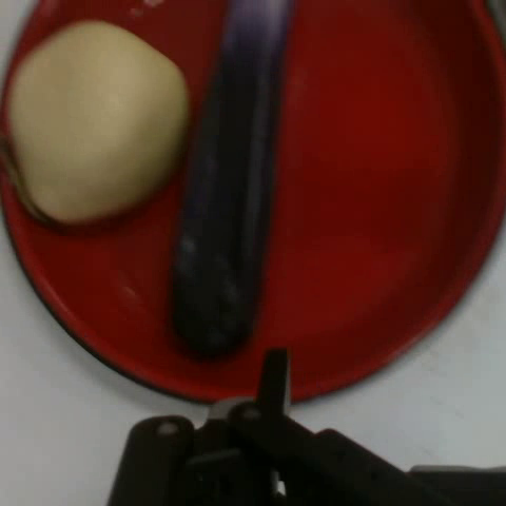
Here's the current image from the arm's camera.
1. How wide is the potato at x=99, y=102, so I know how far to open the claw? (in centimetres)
7.9 centimetres
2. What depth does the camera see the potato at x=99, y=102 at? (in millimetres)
277 millimetres
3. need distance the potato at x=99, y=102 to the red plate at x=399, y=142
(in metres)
0.138 metres
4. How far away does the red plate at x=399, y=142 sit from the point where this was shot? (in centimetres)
31.1 centimetres
